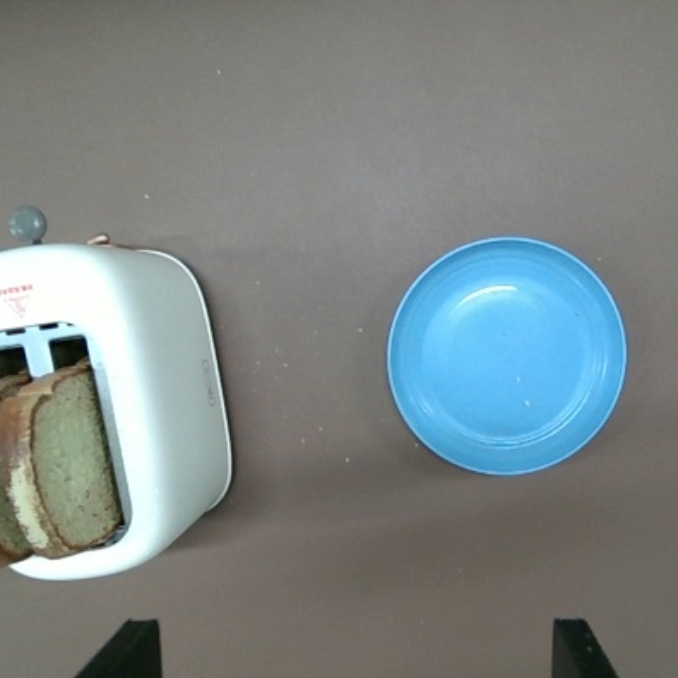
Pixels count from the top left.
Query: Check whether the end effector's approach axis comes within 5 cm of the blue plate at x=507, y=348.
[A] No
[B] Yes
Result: [A] No
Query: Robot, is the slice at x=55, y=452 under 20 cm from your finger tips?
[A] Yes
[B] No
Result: [B] No
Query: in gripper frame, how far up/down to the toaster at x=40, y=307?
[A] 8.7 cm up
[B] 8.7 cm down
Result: [A] 8.7 cm up
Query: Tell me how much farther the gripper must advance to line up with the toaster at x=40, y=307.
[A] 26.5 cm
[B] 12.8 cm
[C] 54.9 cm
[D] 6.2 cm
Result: [A] 26.5 cm
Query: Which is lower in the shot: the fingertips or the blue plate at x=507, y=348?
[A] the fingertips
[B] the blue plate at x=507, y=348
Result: [A] the fingertips
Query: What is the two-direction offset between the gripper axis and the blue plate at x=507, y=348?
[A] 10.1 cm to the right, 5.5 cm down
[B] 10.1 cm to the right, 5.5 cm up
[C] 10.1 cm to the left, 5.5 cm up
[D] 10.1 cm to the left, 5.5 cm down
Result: [B] 10.1 cm to the right, 5.5 cm up
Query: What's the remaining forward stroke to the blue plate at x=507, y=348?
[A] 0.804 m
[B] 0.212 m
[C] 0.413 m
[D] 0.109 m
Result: [C] 0.413 m
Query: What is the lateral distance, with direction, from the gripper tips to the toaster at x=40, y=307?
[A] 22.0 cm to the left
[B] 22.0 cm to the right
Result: [A] 22.0 cm to the left
